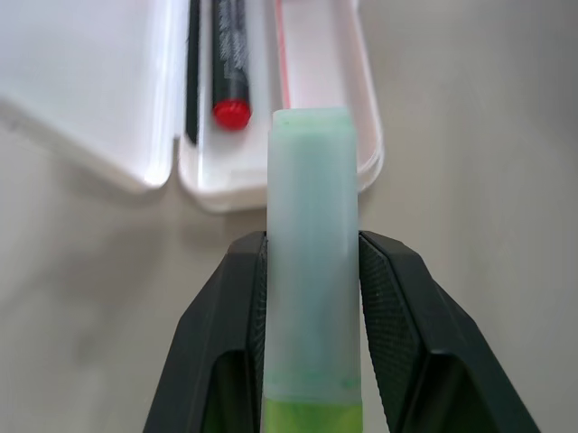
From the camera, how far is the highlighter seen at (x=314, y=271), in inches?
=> Approx. 4 in.
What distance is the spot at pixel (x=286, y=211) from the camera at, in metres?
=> Approx. 0.10 m.
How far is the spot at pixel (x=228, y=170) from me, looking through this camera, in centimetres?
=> Approx. 16 cm.
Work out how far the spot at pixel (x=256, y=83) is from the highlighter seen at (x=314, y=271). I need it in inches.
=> Approx. 5 in.
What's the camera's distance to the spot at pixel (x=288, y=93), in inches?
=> Approx. 7 in.
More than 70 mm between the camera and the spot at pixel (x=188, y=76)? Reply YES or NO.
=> YES.
